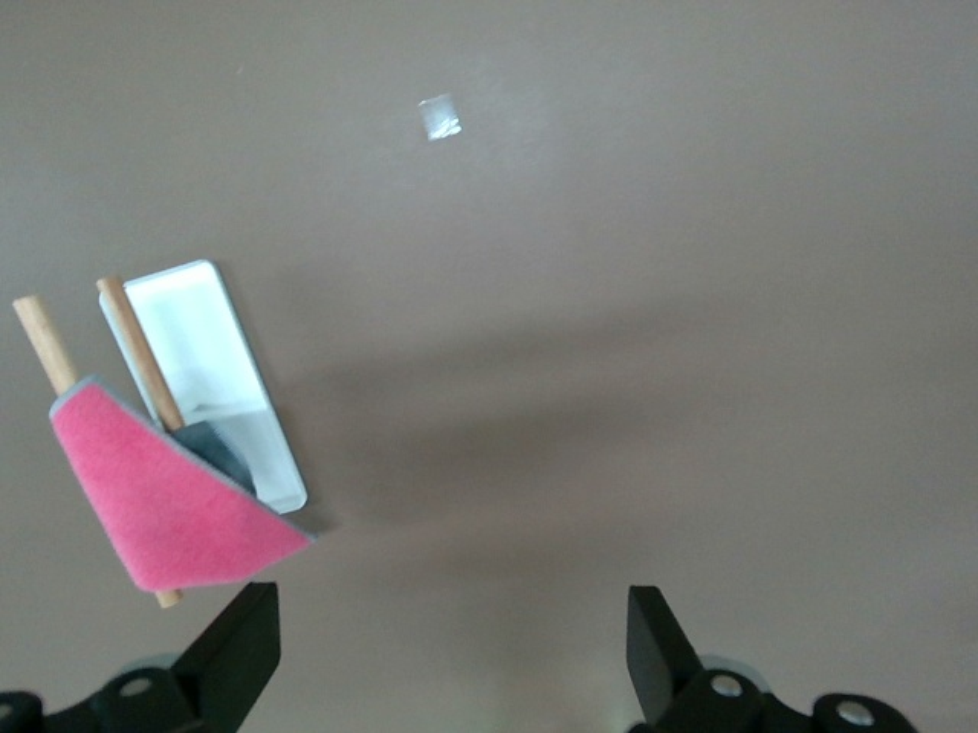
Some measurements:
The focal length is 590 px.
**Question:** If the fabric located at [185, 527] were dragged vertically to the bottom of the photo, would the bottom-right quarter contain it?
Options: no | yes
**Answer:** no

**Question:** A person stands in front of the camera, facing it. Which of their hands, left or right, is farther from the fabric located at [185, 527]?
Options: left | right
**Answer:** left

